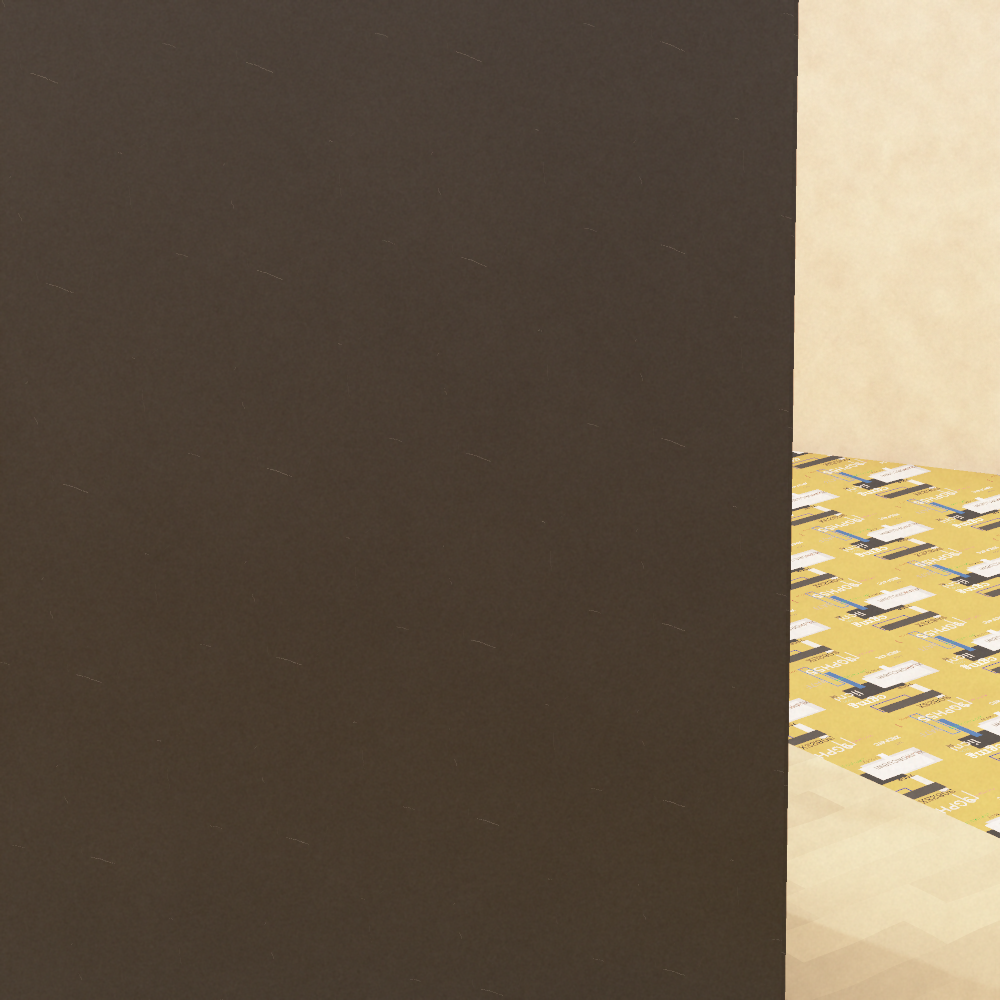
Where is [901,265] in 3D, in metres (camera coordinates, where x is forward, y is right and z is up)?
(4.030, 0.607, 0.355)

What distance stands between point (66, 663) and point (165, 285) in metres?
0.155

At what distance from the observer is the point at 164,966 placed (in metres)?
1.080

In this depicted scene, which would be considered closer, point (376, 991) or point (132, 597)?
point (132, 597)

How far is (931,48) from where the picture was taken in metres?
3.912

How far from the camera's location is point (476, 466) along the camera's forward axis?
1.039 metres

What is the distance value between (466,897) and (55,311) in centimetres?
29.8

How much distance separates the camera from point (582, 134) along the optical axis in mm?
1007

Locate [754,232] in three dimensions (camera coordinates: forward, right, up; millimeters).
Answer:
(1031, 98, 104)

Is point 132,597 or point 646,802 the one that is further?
point 646,802

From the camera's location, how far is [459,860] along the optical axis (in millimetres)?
1090

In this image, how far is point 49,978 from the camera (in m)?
1.072

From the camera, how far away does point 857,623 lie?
3475 mm

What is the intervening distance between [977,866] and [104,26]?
2.127 ft

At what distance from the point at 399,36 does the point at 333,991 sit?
1.286ft

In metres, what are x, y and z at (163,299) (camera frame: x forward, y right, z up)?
(0.996, -0.126, 0.075)

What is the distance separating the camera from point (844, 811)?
1.409 metres

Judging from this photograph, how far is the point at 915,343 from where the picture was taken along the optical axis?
4057 mm

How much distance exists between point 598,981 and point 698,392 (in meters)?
0.258

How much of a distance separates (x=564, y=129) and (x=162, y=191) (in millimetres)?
153
